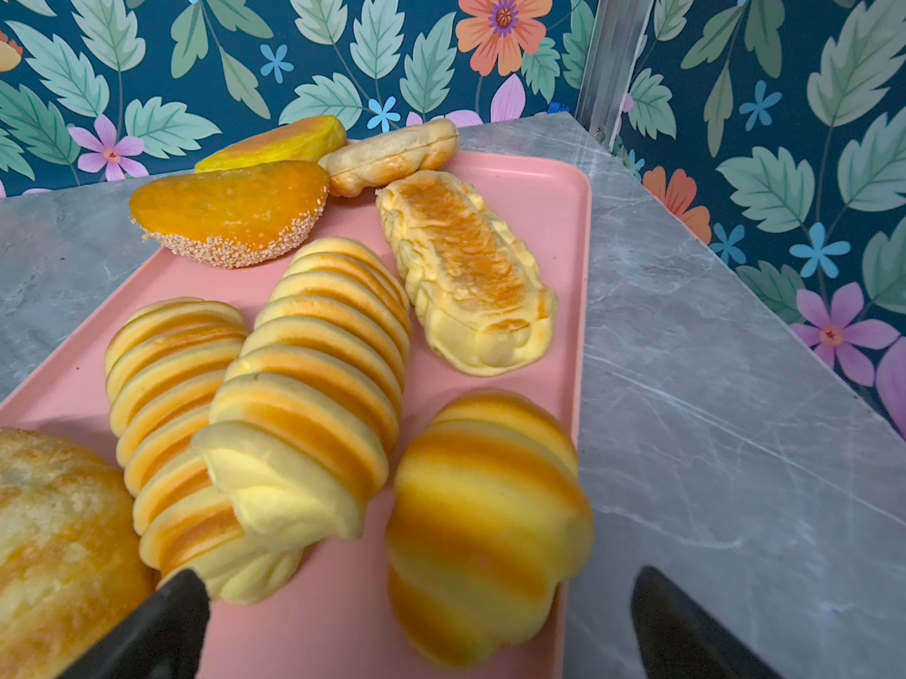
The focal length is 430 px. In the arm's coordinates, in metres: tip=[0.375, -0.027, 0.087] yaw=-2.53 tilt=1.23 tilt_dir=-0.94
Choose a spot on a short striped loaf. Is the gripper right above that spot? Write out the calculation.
Short striped loaf: pixel (489, 525)
Where the gripper would land: (421, 640)
Offset right in the image ≈ 0.022 m
Offset up in the image ≈ 0.021 m
Image right, in the arm's axes = (cos(yaw), sin(yaw)) = (cos(-2.53), sin(-2.53)) = (-0.819, -0.574)
Image up, in the arm's axes = (-sin(yaw), cos(yaw)) = (0.574, -0.819)
Move = offset right * image right + offset up * image up = 0.022 * (-0.819, -0.574) + 0.021 * (0.574, -0.819) = (-0.006, -0.030) m
Target = tip + move = (0.375, -0.027) + (-0.006, -0.030) = (0.369, -0.057) m
Distance to move = sqrt((-0.006)^2 + (-0.030)^2) = 0.031 m
Lined up (within 0.02 m)? 0.031 >= 0.02, so no
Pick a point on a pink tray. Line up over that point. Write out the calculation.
Pink tray: pixel (337, 636)
Where the gripper would land: (421, 640)
Offset right in the image ≈ -0.031 m
Offset up in the image ≈ 0.006 m
Image right, in the arm's axes = (cos(yaw), sin(yaw)) = (cos(-2.53), sin(-2.53)) = (-0.819, -0.574)
Image up, in the arm's axes = (-sin(yaw), cos(yaw)) = (0.574, -0.819)
Move = offset right * image right + offset up * image up = -0.031 * (-0.819, -0.574) + 0.006 * (0.574, -0.819) = (0.029, 0.013) m
Target = tip + move = (0.375, -0.027) + (0.029, 0.013) = (0.404, -0.014) m
Distance to move = sqrt(0.029^2 + 0.013^2) = 0.032 m
Lined up to begin with (within 0.02 m)? 0.032 >= 0.02, so no
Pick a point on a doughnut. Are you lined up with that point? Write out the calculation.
Doughnut: pixel (389, 153)
Where the gripper would land: (421, 640)
Offset right in the image ≈ -0.012 m
Offset up in the image ≈ 0.238 m
Image right, in the arm's axes = (cos(yaw), sin(yaw)) = (cos(-2.53), sin(-2.53)) = (-0.819, -0.574)
Image up, in the arm's axes = (-sin(yaw), cos(yaw)) = (0.574, -0.819)
Move = offset right * image right + offset up * image up = -0.012 * (-0.819, -0.574) + 0.238 * (0.574, -0.819) = (0.146, -0.188) m
Target = tip + move = (0.375, -0.027) + (0.146, -0.188) = (0.521, -0.215) m
Distance to move = sqrt(0.146^2 + (-0.188)^2) = 0.238 m
Lined up (within 0.02 m)? 0.238 >= 0.02, so no
